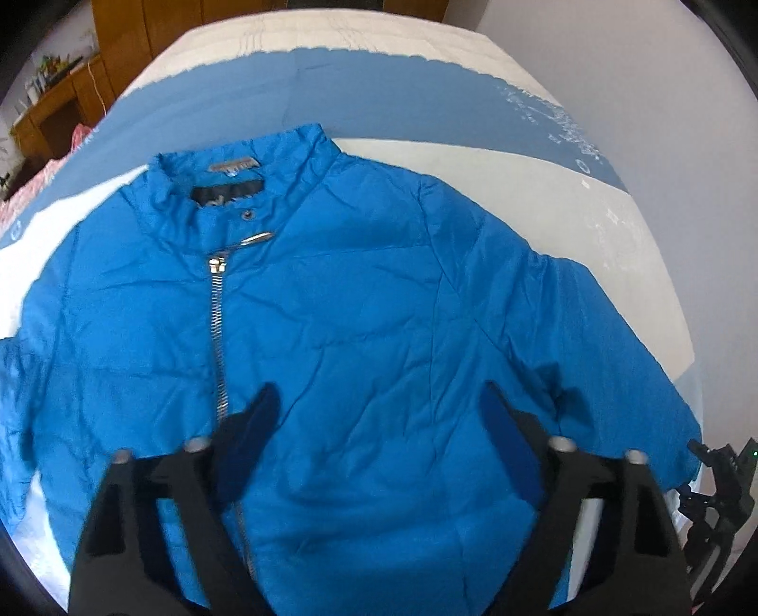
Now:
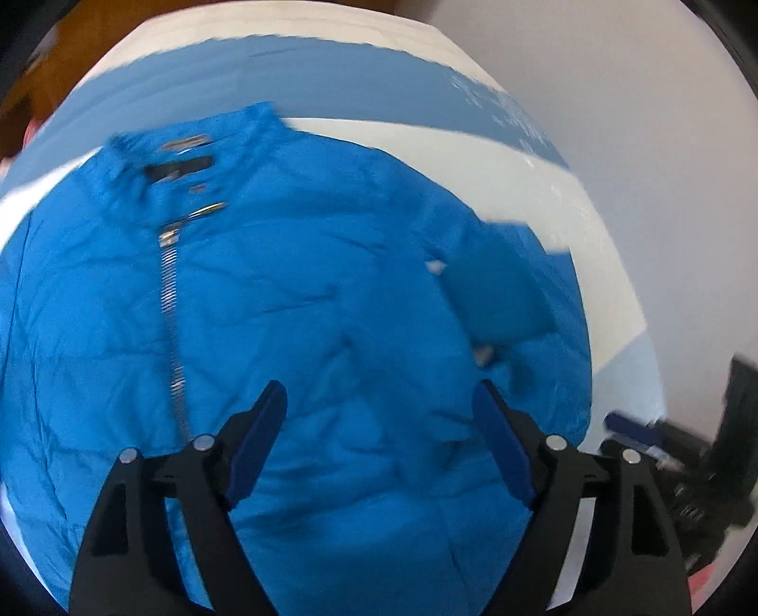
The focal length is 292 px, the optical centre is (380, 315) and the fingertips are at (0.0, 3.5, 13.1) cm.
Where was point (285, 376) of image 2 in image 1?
[327, 412]
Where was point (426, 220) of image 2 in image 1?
[480, 253]
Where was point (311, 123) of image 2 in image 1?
[362, 145]
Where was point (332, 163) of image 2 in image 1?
[384, 191]
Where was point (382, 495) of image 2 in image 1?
[410, 529]
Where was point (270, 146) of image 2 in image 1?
[321, 172]
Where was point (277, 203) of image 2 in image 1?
[328, 233]
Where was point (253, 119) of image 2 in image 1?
[304, 141]
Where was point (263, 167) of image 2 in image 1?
[314, 194]
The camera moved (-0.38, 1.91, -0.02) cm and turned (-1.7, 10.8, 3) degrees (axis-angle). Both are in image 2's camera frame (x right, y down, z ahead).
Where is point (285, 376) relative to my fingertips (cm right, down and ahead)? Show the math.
In image 1: (327, 412)
Lens distortion: small
Corrected for the turn = (327, 412) rotated by (1.7, -10.8, -3) degrees = (274, 411)
Shift in y = 411 - 376 = 35 px
Pixels from centre = 411 - 315 = 96 px
Depth = (focal length * move down - pixels from centre * move ahead) / shift = (292 * 1.91 - 96 * (-0.02)) / 35 = (557.72 - (-1.92)) / 35 = 559.64 / 35 = 16.0 cm
Right of the camera: about -5.5 cm
Down from the camera: about 3.5 cm
Offset = (right, down, depth) - fingertips = (-5.5, 3.5, 16.0) - (0.0, 3.5, 13.1) = (-5.5, 0.0, 2.9) cm
Between the fingers? no
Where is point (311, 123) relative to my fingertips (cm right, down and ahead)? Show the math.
In image 1: (362, 145)
Lens distortion: too large to triangulate
Depth by eye: about 23.9 cm
Right of the camera: about -6.9 cm
Down from the camera: about -19.2 cm
Offset = (right, down, depth) - fingertips = (-6.9, -19.2, 23.9) - (0.0, 3.5, 13.1) = (-6.9, -22.7, 10.8) cm
Between the fingers? no
